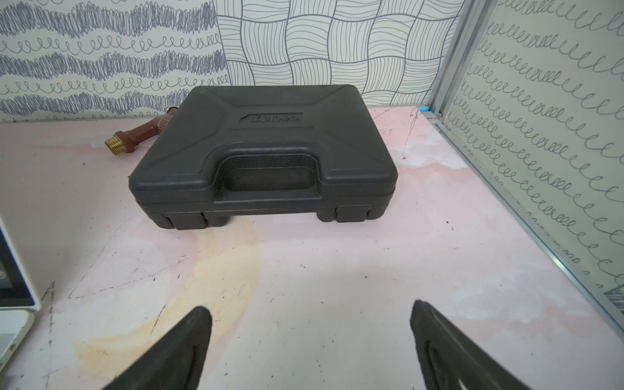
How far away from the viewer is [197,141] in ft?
0.697

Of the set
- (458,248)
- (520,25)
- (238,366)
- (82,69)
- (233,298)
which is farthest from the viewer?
(82,69)

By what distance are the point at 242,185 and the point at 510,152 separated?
1.245ft

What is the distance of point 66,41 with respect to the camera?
1.040 feet

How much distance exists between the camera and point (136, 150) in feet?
0.999

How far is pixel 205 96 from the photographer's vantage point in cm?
27.3

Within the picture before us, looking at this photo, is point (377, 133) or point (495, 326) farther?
point (377, 133)

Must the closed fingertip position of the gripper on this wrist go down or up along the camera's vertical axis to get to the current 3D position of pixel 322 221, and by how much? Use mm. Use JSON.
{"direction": "up", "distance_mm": 20}

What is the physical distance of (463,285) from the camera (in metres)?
0.188

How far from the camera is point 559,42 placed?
0.254 metres

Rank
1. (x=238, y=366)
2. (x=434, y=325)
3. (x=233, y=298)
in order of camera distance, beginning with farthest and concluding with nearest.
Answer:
1. (x=233, y=298)
2. (x=238, y=366)
3. (x=434, y=325)

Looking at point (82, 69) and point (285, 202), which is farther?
point (82, 69)

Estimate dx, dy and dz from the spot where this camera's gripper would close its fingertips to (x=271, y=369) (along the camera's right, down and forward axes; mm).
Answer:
(-27, 63, 54)

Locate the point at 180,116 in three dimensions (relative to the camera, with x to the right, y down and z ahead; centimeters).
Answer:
(-14.2, -7.6, 24.1)

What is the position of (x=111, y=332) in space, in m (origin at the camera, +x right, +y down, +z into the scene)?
(-0.146, 0.098, 0.162)

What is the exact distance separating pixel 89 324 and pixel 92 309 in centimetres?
1.1

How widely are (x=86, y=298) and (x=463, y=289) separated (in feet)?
1.020

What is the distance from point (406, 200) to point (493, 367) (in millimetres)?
202

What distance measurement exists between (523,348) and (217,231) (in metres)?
0.265

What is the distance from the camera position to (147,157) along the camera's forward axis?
19.6 centimetres

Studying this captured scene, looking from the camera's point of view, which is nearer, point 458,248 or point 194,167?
point 194,167

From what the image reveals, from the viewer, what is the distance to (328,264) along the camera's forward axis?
7.84 inches

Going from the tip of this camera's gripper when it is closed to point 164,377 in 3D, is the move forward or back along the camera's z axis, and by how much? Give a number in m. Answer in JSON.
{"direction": "back", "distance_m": 0.028}

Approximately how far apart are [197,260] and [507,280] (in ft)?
0.910

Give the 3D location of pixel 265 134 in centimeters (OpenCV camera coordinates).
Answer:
(-4.5, -5.3, 22.2)

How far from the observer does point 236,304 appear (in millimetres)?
176

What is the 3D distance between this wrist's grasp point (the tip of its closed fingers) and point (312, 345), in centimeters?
8.3
